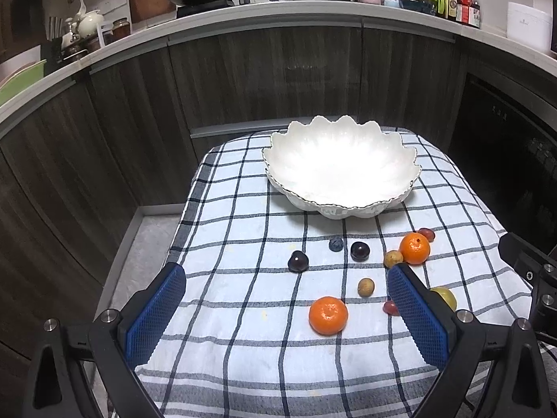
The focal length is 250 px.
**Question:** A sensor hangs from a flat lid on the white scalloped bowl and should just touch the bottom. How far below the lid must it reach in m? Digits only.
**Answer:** 0.061

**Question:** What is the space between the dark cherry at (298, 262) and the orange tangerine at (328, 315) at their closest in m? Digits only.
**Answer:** 0.061

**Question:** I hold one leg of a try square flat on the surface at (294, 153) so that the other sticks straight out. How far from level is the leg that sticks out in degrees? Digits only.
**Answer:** 44

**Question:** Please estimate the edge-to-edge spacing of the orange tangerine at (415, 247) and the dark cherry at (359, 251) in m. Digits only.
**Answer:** 0.047

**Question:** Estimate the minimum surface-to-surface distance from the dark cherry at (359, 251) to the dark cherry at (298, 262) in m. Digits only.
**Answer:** 0.060

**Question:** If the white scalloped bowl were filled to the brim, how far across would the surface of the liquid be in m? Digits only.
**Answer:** 0.271

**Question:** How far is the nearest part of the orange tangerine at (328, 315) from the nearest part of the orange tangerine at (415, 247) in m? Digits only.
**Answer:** 0.116

